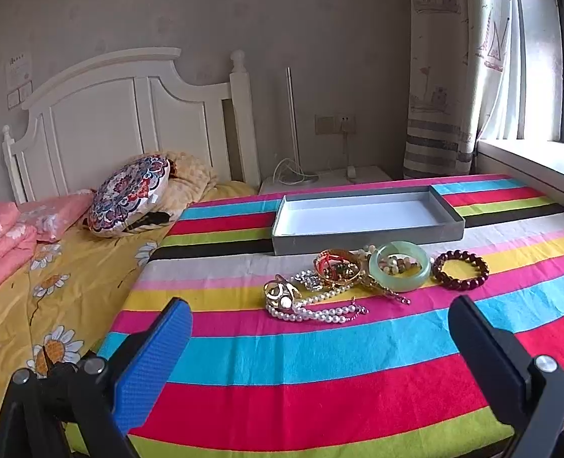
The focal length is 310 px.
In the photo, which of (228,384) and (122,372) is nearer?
(122,372)

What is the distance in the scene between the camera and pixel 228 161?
131.0cm

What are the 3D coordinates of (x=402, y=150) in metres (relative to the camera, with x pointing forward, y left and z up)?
(1.301, -0.543, 0.358)

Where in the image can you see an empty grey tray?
[369, 234]

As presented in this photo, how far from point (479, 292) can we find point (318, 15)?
1227 mm

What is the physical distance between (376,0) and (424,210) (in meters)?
1.070

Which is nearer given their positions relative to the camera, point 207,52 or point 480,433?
point 480,433

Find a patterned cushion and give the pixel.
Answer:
[128, 194]

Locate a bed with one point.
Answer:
[20,284]

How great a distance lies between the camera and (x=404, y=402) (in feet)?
0.706

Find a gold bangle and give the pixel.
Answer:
[337, 267]

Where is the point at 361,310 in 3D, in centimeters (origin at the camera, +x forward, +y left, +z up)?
(32.6, -8.6, -9.1)

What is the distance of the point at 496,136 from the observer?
0.766m

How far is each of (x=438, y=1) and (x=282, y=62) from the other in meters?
0.674

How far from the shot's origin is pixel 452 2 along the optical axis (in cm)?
72.9

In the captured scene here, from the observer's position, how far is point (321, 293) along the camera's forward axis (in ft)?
1.179

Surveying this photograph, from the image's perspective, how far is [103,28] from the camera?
107.1 centimetres

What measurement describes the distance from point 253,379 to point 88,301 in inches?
23.64

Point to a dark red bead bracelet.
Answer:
(460, 269)

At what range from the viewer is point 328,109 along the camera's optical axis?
1.237 metres

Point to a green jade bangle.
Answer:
(399, 267)

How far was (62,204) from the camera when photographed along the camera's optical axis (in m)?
1.186

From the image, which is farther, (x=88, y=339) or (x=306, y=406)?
(x=88, y=339)
